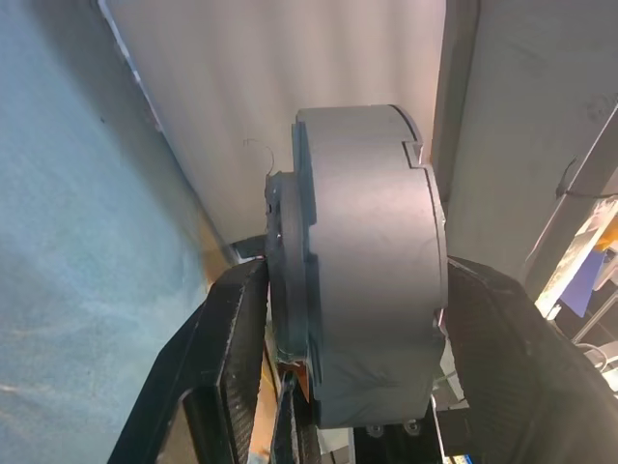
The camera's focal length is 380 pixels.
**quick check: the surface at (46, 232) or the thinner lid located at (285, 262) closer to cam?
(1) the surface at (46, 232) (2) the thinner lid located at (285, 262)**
2

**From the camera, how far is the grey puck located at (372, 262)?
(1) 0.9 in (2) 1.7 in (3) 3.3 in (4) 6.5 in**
3

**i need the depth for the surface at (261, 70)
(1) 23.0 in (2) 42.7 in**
1

